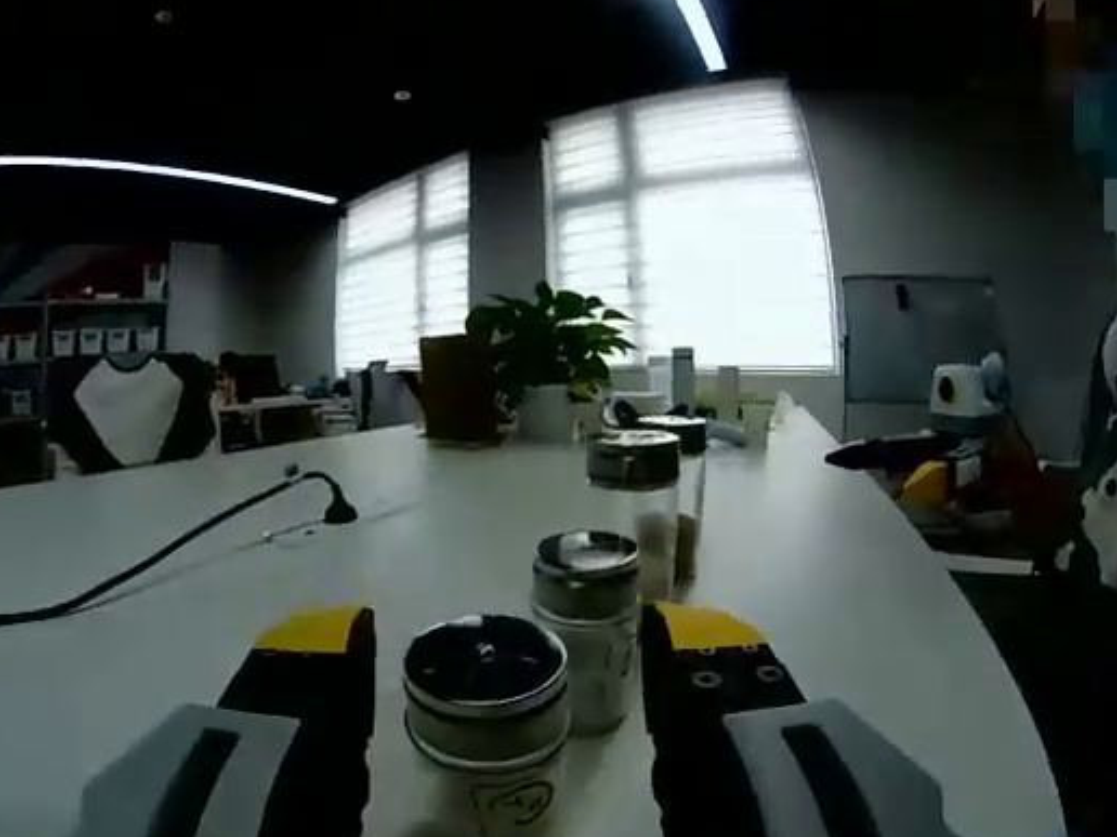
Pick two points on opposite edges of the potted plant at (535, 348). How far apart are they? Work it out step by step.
Real span ≈ 33.3 cm
Edge pixels: (476, 308), (596, 390)
Apparent span = sqrt((596 - 476)^2 + (390 - 308)^2) = 145 px
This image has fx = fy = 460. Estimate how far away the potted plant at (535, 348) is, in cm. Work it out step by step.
Depth = focal length * real span / apparent span = 460 * 33.3 / 145 = 105.6 cm
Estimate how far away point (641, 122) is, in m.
2.278
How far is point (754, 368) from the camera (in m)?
2.133
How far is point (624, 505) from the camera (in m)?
0.234
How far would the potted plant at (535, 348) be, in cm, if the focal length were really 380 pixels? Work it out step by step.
Depth = focal length * real span / apparent span = 380 * 33.3 / 145 = 87.3 cm
